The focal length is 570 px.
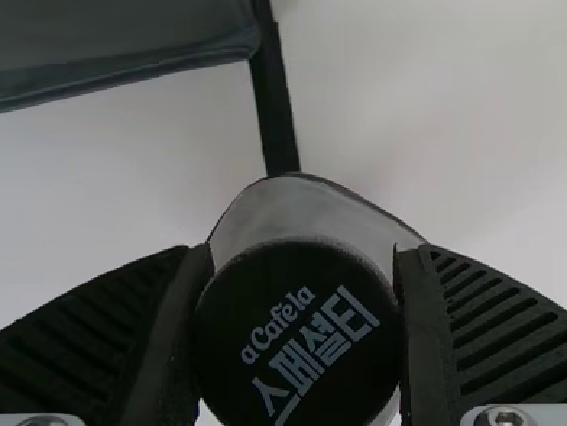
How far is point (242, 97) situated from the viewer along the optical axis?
12.50 inches

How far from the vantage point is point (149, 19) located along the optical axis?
0.271m

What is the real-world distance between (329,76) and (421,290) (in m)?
0.233

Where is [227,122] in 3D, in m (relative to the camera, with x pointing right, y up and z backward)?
(-0.030, 0.049, -0.317)

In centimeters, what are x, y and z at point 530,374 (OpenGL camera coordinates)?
(3.4, -2.2, -7.4)

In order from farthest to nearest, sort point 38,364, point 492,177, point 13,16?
point 492,177
point 13,16
point 38,364

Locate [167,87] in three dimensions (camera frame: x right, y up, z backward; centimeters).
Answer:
(-6.3, 6.9, -32.4)

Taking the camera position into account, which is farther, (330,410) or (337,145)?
(337,145)

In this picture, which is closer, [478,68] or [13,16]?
[13,16]

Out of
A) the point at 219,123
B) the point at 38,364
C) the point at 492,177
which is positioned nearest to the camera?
the point at 38,364

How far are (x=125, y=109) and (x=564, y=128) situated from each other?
0.789ft

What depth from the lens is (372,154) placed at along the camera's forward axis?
0.998 feet

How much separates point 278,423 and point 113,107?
263mm

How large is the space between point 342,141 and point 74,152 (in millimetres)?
147

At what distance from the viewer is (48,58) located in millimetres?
288

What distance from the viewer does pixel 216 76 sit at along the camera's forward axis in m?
0.321

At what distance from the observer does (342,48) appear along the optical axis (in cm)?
31.4

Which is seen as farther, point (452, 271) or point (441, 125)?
point (441, 125)

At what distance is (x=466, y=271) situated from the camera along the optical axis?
102 millimetres

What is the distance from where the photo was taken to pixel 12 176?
12.94 inches

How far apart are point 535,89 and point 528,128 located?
2.2 centimetres

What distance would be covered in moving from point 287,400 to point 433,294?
3.1 centimetres

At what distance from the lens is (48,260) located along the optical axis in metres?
0.320
